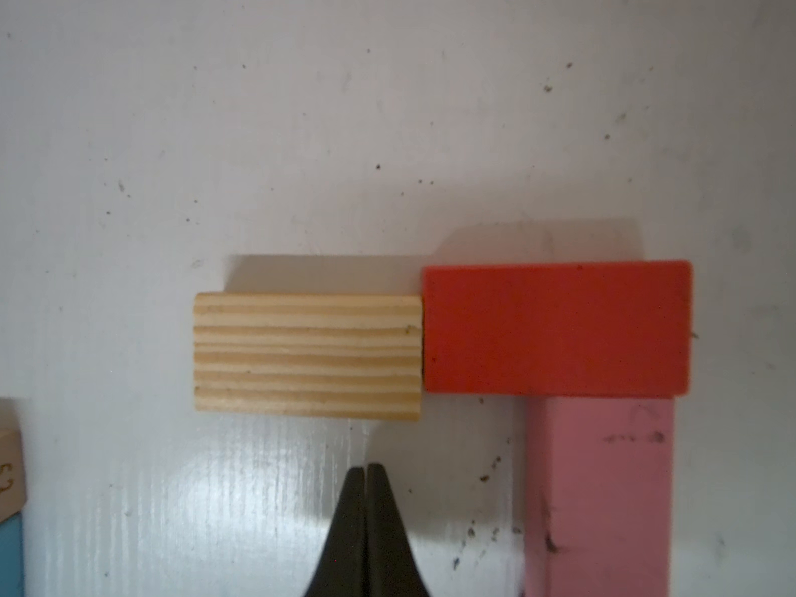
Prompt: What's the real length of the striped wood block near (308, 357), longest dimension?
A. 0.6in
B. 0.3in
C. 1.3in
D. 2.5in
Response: D. 2.5in

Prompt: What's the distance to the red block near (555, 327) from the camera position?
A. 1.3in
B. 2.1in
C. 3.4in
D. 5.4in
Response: C. 3.4in

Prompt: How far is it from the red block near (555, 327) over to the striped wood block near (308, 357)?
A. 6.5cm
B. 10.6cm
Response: A. 6.5cm

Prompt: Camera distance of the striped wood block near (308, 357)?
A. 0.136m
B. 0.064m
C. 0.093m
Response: C. 0.093m

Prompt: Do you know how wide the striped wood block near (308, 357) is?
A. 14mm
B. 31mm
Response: B. 31mm

